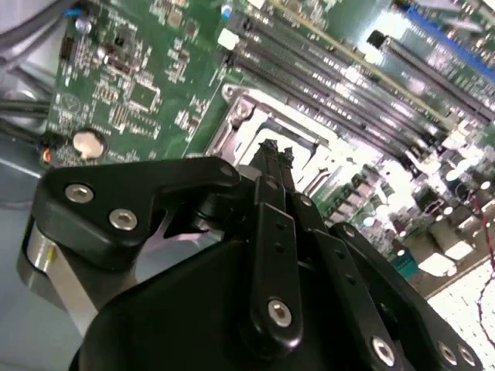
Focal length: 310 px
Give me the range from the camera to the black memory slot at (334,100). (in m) The depth is 0.187 m.
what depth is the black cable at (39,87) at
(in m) About 0.203 m from the camera.
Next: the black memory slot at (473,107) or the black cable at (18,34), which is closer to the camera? The black cable is closer to the camera.
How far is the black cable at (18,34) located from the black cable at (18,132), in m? Somewhere around 0.120 m.
